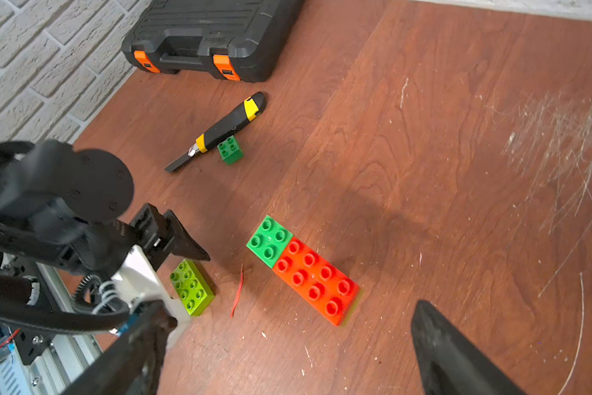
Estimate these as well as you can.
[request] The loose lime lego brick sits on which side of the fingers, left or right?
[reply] Left!
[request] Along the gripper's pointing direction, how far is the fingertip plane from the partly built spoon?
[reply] The partly built spoon is 10 centimetres ahead.
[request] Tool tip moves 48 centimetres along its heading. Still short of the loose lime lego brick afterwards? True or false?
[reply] false
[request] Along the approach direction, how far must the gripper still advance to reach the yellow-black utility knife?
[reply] Still 39 centimetres.
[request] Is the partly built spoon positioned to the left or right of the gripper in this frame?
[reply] Confirmed: right.
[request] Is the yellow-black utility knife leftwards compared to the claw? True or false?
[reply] true
